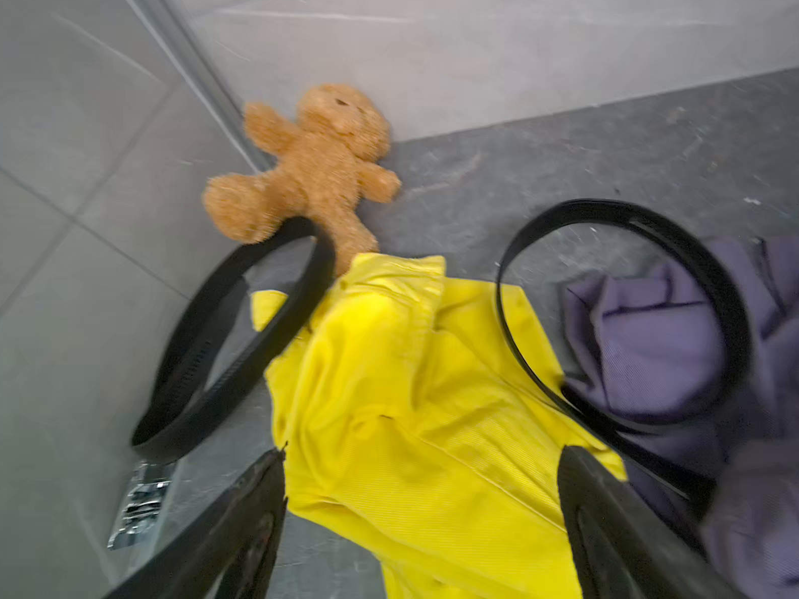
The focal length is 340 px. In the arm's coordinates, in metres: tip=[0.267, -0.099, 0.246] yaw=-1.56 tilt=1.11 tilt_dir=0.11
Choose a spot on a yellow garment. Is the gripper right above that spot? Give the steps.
Yellow garment: pixel (425, 438)
Going straight down, the gripper lands at: (472, 513)
Gap right in the picture ~ -0.033 m
Gap up in the picture ~ 0.048 m
Picture right, in the arm's axes = (cos(yaw), sin(yaw)) = (cos(-1.56), sin(-1.56)) = (0.011, -1.000)
Picture up, in the arm's axes = (-sin(yaw), cos(yaw)) = (1.000, 0.011)
Move = gap right * picture right + gap up * picture up = -0.033 * (0.011, -1.000) + 0.048 * (1.000, 0.011) = (0.048, 0.034) m
New position = tip + move = (0.267, -0.099) + (0.048, 0.034) = (0.315, -0.065) m
Length of the move = sqrt(0.048**2 + 0.034**2) = 0.059 m
Lined up (within 0.02 m)? 0.059 >= 0.02, so no
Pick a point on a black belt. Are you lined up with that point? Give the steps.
Black belt: pixel (630, 216)
Going straight down, the gripper lands at: (472, 513)
Gap right in the picture ~ 0.202 m
Gap up in the picture ~ 0.270 m
Picture right, in the arm's axes = (cos(yaw), sin(yaw)) = (cos(-1.56), sin(-1.56)) = (0.011, -1.000)
Picture up, in the arm's axes = (-sin(yaw), cos(yaw)) = (1.000, 0.011)
Move = gap right * picture right + gap up * picture up = 0.202 * (0.011, -1.000) + 0.270 * (1.000, 0.011) = (0.272, -0.199) m
New position = tip + move = (0.267, -0.099) + (0.272, -0.199) = (0.539, -0.298) m
Length of the move = sqrt(0.272**2 + (-0.199)**2) = 0.337 m
Lined up (within 0.02 m)? 0.337 >= 0.02, so no
